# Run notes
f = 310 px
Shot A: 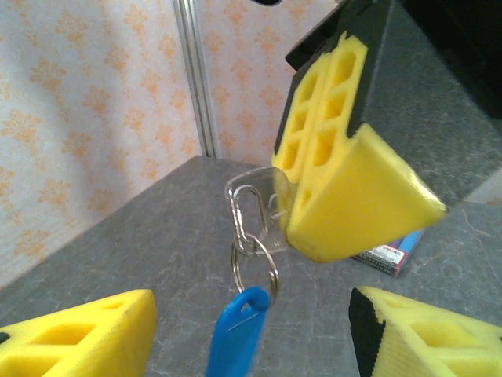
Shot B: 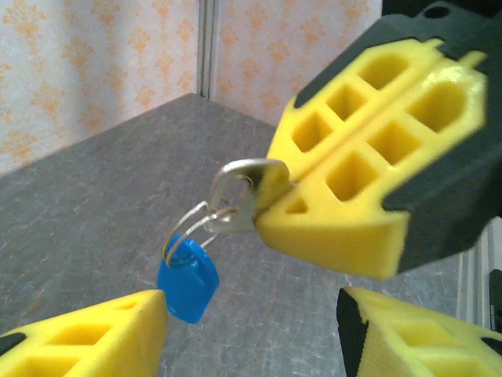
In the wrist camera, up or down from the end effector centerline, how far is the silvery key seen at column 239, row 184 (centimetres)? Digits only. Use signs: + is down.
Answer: -4.1
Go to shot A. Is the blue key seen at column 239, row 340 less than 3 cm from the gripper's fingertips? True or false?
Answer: True.
